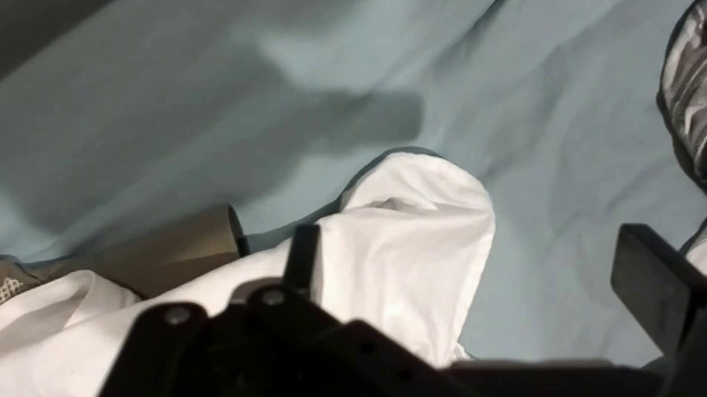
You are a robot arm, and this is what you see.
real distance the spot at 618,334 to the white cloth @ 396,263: 18.8cm
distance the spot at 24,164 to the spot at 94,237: 5.5cm
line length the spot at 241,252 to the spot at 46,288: 10.5cm
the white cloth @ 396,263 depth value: 31.9cm
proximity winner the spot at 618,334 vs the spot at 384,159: The spot at 384,159
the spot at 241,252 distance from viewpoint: 32.3cm
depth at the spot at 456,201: 32.8cm
